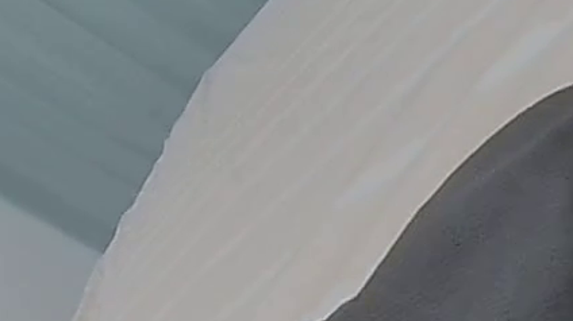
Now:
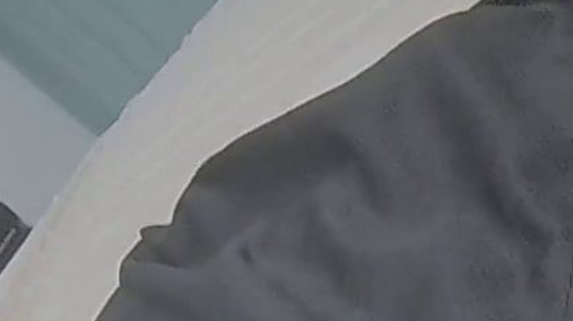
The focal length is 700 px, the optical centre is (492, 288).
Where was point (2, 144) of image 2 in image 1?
[1, 275]
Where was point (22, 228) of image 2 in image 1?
out of view
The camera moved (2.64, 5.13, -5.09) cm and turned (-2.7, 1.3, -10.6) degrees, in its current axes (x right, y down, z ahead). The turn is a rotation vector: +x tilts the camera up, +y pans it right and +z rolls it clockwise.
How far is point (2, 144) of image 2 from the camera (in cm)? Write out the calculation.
Match in image 1: (1, 275)
Lens distortion: too large to triangulate
Depth ~ 218.9 cm
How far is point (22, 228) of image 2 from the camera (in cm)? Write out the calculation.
Match in image 1: out of view, so can't triangulate
Depth ~ 222.0 cm
